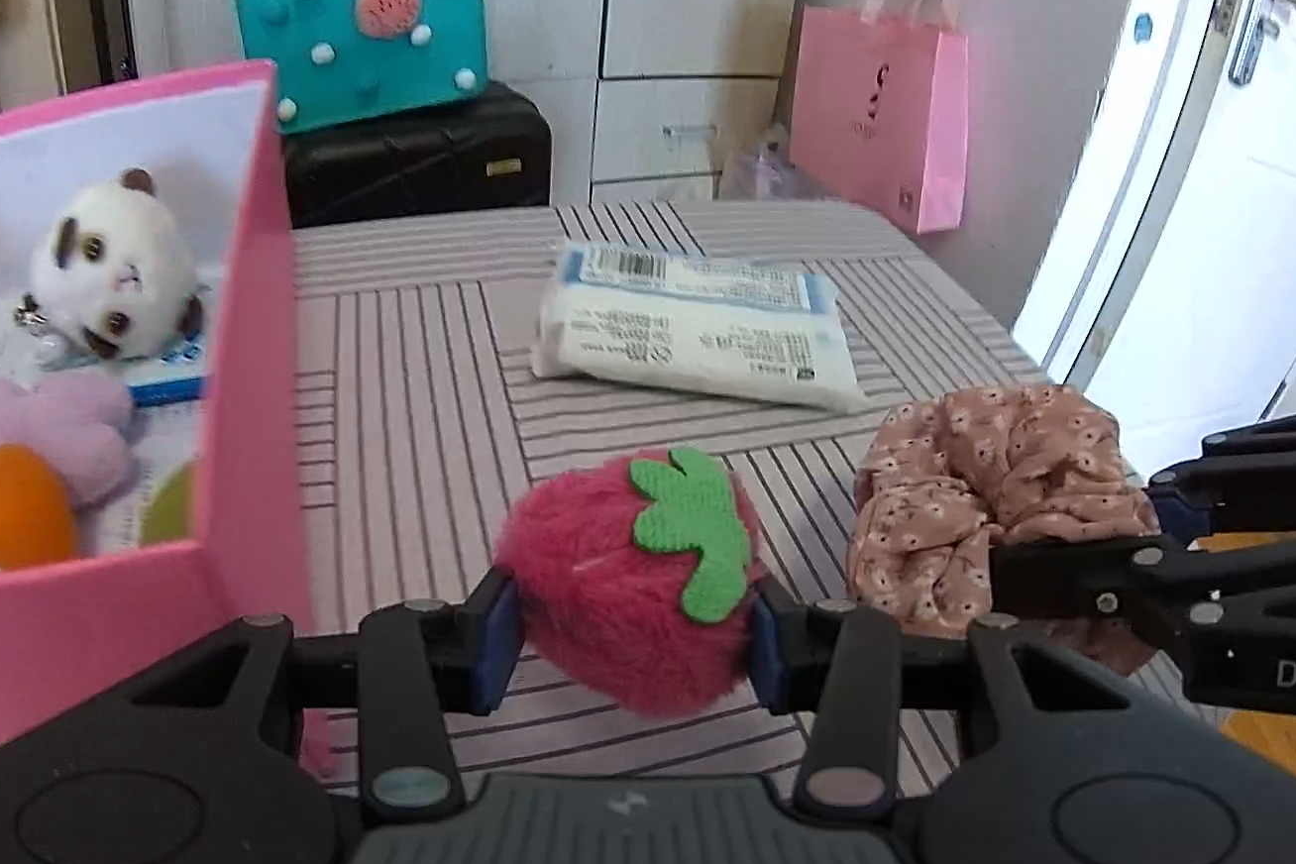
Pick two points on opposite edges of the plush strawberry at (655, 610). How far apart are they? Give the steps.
True size ≈ 4.8 cm
Edge pixels: (595, 466), (697, 710)
Size in the image = sqrt((697 - 595)^2 + (710 - 466)^2) = 264 px
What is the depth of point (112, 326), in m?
0.227
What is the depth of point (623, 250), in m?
0.343
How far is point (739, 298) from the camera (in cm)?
32.0
